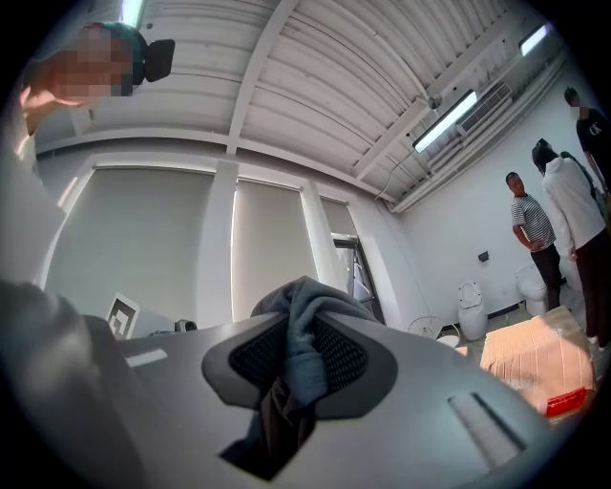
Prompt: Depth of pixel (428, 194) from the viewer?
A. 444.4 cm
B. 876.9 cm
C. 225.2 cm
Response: C

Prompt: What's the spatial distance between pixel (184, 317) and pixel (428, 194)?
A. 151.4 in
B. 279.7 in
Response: A

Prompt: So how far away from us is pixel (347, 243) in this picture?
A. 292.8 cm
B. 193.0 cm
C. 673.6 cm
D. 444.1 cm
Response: B

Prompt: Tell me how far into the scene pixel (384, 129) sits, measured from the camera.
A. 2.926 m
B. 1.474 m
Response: B

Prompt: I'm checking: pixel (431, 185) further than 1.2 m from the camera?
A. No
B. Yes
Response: B

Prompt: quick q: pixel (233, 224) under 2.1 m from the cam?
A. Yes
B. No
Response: A

